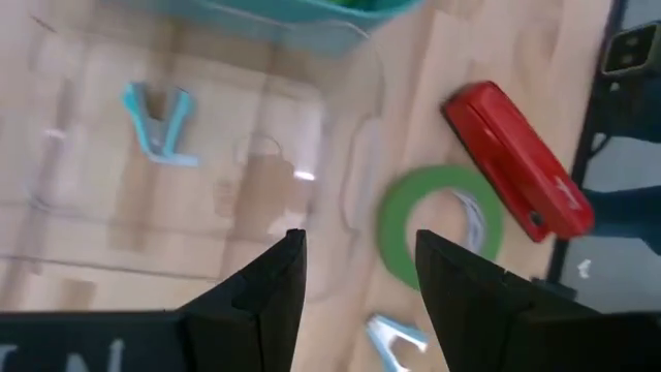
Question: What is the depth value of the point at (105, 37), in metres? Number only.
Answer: 0.253

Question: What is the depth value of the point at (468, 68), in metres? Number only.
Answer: 0.320

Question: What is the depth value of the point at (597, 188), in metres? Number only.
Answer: 0.361

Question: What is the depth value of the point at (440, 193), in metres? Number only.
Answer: 0.318

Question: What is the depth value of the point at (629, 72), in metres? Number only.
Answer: 0.323

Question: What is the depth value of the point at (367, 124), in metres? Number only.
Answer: 0.301

